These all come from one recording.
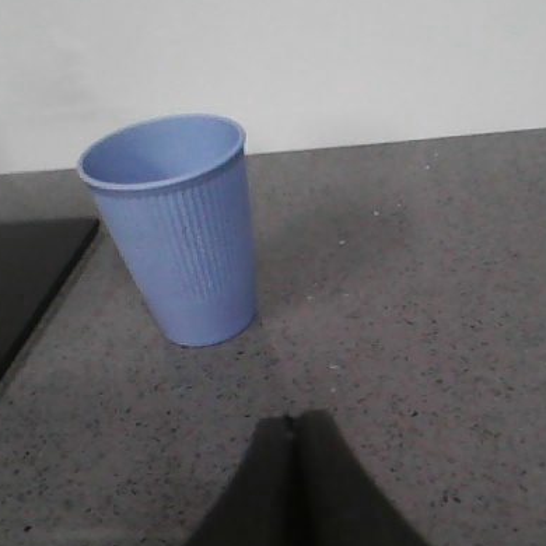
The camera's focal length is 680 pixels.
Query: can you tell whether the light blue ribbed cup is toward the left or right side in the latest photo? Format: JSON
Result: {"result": "left"}
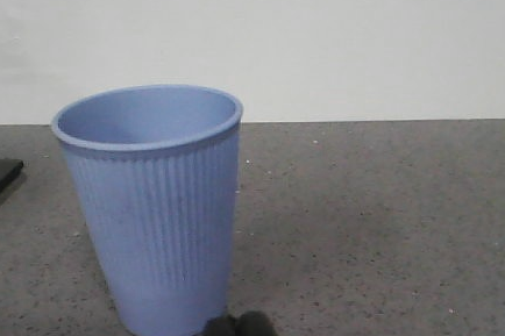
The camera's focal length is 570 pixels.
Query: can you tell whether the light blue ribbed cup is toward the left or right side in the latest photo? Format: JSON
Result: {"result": "left"}
